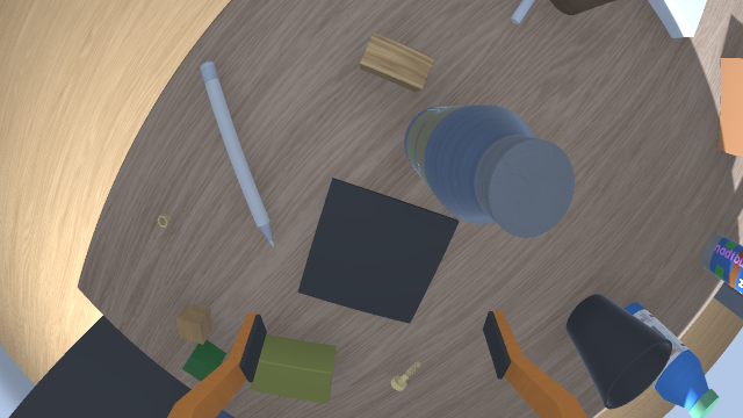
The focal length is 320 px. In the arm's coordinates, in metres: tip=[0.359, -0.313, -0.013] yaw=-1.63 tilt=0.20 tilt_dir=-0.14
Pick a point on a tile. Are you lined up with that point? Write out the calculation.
Tile: pixel (374, 252)
Where the gripper would land: (371, 251)
Offset right in the picture: about 0.002 m
Offset up in the picture: about -0.001 m
Picture right, in the arm's axes = (cos(yaw), sin(yaw)) = (cos(-1.63), sin(-1.63)) = (-0.059, -0.998)
Picture up, in the arm's axes = (-sin(yaw), cos(yaw)) = (0.998, -0.059)
Move = offset right * picture right + offset up * picture up = 0.002 * (-0.059, -0.998) + (-0.001) * (0.998, -0.059) = (-0.001, -0.002) m
Goal = tip + move = (0.359, -0.313) + (-0.001, -0.002) = (0.358, -0.315) m
Length of the move = sqrt((-0.001)^2 + (-0.002)^2) = 0.002 m
Lined up (within 0.02 m)? 0.002 < 0.02, so yes
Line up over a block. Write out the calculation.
Block: pixel (295, 369)
Where the gripper would land: (371, 251)
Offset right in the picture: about -0.060 m
Offset up in the picture: about -0.089 m
Picture right, in the arm's axes = (cos(yaw), sin(yaw)) = (cos(-1.63), sin(-1.63)) = (-0.059, -0.998)
Picture up, in the arm's axes = (-sin(yaw), cos(yaw)) = (0.998, -0.059)
Move = offset right * picture right + offset up * picture up = -0.060 * (-0.059, -0.998) + (-0.089) * (0.998, -0.059) = (-0.085, 0.065) m
Goal = tip + move = (0.359, -0.313) + (-0.085, 0.065) = (0.274, -0.248) m
Length of the move = sqrt((-0.085)^2 + 0.065^2) = 0.107 m
Lined up before the move (within 0.02 m)? 0.107 >= 0.02, so no
